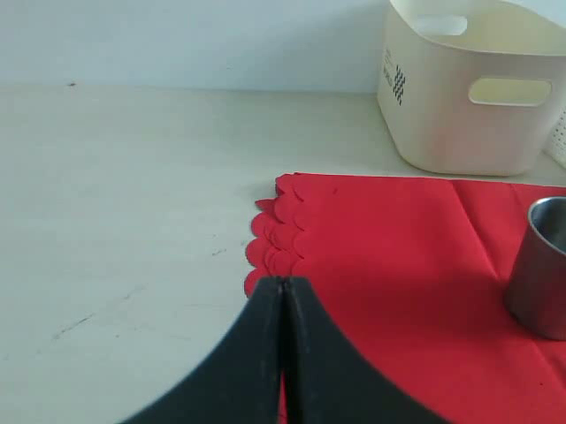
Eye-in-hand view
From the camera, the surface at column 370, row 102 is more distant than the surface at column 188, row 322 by 326 millimeters.
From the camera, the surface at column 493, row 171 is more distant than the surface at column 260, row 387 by 406 millimeters.
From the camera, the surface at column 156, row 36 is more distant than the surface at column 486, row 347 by 314 millimeters.
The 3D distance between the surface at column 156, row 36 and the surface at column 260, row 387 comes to 621 millimeters.
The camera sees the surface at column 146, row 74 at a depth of 646 millimeters.
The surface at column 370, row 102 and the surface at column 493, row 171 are 223 millimeters apart.
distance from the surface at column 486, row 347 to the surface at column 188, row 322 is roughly 206 millimeters
